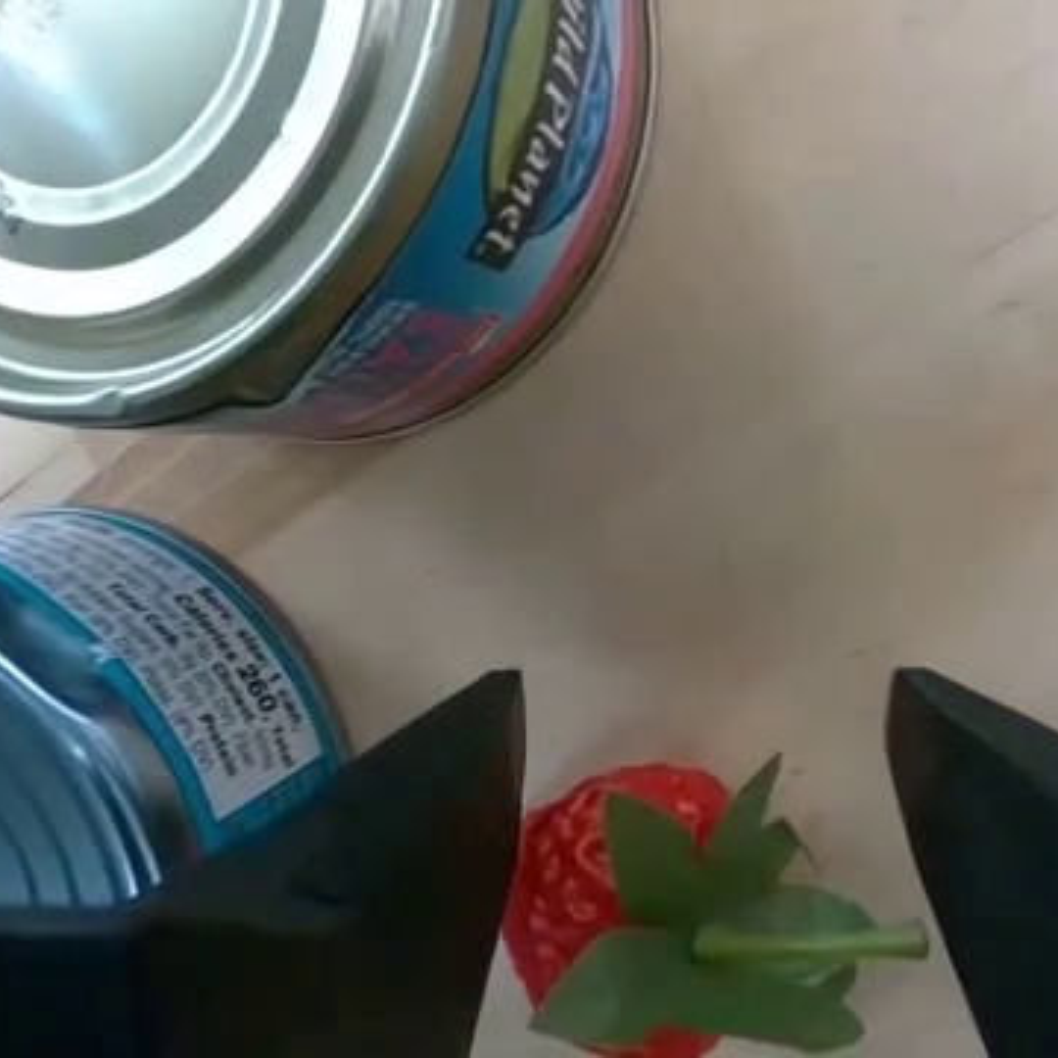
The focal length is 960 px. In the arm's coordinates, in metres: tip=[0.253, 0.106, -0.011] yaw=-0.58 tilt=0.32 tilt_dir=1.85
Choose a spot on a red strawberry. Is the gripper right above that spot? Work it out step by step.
Red strawberry: at (636, 880)
Where the gripper would land: (723, 690)
Error right in the image ≈ -0.007 m
Error up in the image ≈ -0.017 m
Image right, in the arm's axes = (cos(yaw), sin(yaw)) = (cos(-0.58), sin(-0.58)) = (0.836, -0.548)
Image up, in the arm's axes = (-sin(yaw), cos(yaw)) = (0.548, 0.836)
Move = error right × image right + error up × image up = -0.007 × (0.836, -0.548) + (-0.017) × (0.548, 0.836) = (-0.015, -0.010) m
New position = tip + move = (0.253, 0.106) + (-0.015, -0.010) = (0.238, 0.096) m
Distance to move = √((-0.015)² + (-0.010)²) = 0.018 m
Lined up (within 0.02 m)? 0.018 < 0.02, so yes
